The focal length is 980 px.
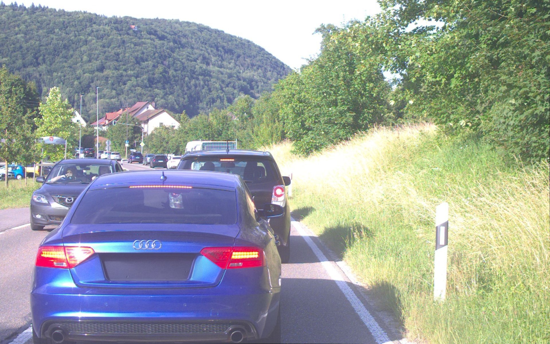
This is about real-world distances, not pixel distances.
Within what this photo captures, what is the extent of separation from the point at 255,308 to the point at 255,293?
0.09 meters

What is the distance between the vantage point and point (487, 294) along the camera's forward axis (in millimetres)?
9985

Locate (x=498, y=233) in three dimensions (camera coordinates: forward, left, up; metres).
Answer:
(13.30, -3.05, -0.88)

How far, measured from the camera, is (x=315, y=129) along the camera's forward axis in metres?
65.5

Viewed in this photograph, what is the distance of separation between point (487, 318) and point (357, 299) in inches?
93.3

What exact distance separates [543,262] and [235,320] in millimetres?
4880

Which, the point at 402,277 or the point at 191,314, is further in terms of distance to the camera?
the point at 402,277

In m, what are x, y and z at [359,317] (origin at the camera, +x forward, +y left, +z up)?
(9.34, -0.82, -1.41)

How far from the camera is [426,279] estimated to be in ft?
35.4

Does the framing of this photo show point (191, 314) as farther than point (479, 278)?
No

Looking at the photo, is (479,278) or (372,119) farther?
(372,119)

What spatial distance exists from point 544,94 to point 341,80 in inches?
1548

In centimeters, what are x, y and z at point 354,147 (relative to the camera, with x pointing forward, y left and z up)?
(4951, -411, 106)

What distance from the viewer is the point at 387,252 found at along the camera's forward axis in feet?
45.5

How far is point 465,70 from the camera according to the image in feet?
85.5

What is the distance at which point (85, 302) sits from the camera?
6436 mm

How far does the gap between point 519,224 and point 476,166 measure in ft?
41.0

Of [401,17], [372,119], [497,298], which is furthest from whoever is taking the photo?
[372,119]

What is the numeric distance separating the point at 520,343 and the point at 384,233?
9.43 m

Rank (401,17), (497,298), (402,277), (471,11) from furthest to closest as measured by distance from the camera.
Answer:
(401,17), (471,11), (402,277), (497,298)

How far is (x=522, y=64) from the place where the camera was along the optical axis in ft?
67.7

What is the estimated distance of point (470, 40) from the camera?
952 inches

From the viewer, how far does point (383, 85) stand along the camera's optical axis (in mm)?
57198
